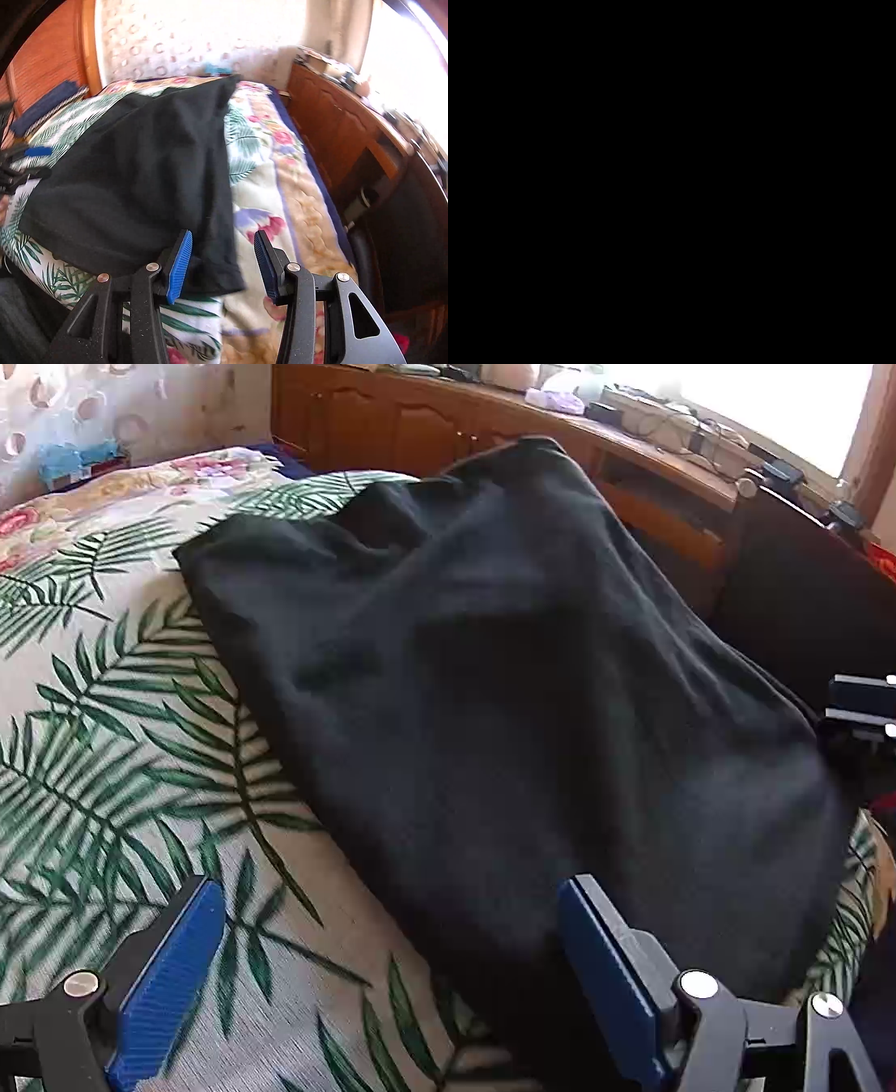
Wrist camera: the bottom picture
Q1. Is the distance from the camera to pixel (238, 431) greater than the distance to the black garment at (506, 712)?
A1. Yes.

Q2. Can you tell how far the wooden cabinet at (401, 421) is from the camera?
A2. 142.2cm.

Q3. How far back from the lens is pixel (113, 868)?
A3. 12.4cm.

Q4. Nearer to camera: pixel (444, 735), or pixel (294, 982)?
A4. Pixel (294, 982).

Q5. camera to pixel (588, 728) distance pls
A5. 17.3cm.

